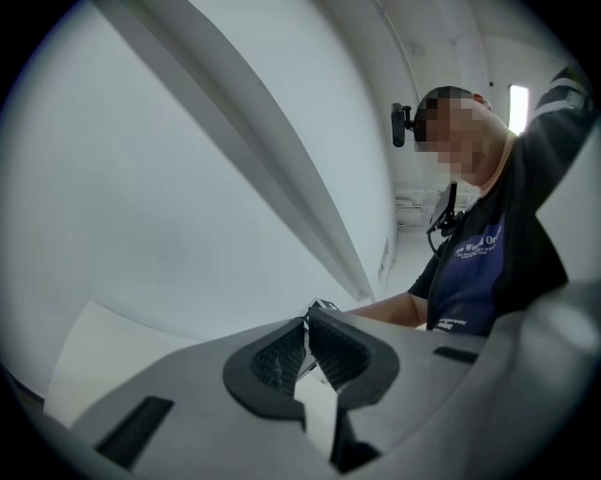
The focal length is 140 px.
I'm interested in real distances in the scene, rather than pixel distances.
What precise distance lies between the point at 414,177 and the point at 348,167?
5.937ft

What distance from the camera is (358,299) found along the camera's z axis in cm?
164.3

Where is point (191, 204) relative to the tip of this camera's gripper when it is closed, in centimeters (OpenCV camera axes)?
(-33.5, -15.4, 23.3)

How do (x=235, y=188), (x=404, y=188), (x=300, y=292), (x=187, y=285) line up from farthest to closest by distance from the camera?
(x=404, y=188) > (x=300, y=292) > (x=235, y=188) > (x=187, y=285)

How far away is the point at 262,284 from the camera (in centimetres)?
56.5

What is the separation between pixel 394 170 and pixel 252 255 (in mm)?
2261

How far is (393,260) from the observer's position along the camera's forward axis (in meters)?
2.369

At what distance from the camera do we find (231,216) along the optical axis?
0.444 m

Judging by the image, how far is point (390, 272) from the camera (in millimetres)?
2281

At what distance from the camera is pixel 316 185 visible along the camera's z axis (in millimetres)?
552

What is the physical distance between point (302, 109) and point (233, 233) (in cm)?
50.0

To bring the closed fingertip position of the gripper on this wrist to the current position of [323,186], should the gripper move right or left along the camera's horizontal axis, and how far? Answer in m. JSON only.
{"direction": "right", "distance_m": 0.071}

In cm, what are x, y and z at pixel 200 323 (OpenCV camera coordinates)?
(-34.9, 28.8, 37.5)

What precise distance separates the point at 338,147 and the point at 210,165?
1.767 feet

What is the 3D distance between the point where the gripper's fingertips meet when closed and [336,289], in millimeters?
1108

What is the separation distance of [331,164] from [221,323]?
0.761 meters

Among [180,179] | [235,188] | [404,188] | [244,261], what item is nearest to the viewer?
[180,179]

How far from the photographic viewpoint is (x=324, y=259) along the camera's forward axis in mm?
921

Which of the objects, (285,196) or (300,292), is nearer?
(285,196)

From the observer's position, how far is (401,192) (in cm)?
199.7

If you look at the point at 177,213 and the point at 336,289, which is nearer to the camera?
the point at 177,213

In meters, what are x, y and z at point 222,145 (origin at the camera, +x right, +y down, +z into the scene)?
(-0.269, -0.310, 0.379)

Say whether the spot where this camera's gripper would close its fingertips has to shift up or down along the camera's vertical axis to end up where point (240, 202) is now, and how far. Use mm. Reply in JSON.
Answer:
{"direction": "up", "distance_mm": 184}

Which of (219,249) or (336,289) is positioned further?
(336,289)

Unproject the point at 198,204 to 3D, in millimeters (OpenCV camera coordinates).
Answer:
(-312, -103, 359)

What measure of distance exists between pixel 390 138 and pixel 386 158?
1.115ft

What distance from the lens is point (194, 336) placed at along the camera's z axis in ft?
1.166
